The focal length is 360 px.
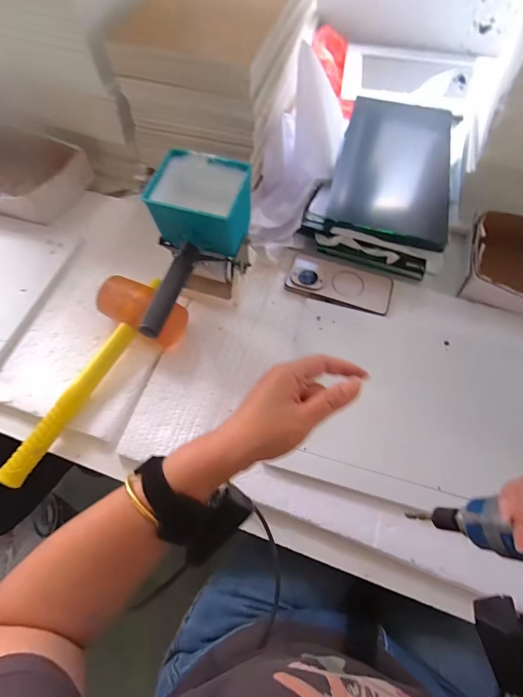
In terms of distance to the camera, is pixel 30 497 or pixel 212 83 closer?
pixel 212 83

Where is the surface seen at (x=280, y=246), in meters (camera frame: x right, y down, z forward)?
(0.032, -0.176, 0.620)

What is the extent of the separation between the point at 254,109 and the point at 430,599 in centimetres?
64.3

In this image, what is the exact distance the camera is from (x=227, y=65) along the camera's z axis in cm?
44.7

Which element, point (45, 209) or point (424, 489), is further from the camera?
point (45, 209)

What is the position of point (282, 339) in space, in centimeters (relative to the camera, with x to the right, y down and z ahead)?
(3.2, -1.3, 54.0)

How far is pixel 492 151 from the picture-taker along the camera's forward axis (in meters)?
0.802

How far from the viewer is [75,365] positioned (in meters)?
0.514

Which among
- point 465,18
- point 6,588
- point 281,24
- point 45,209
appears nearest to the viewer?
point 6,588

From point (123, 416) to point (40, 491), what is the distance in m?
0.369

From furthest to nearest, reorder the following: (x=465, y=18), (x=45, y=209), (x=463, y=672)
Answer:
1. (x=465, y=18)
2. (x=45, y=209)
3. (x=463, y=672)

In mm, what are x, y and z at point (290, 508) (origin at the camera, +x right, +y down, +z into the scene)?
(35, 192, 433)

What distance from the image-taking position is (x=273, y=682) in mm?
229

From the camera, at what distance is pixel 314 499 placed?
43.6 centimetres

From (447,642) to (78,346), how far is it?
60.8 centimetres

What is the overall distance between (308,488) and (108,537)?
24.3 cm

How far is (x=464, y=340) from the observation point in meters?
0.532

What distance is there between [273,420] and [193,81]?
1.492 feet

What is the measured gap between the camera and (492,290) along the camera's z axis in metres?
0.558

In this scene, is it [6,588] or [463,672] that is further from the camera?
[463,672]

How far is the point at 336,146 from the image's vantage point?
62.9 cm

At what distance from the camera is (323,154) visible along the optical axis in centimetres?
61.1

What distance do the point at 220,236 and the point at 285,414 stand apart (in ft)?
0.827
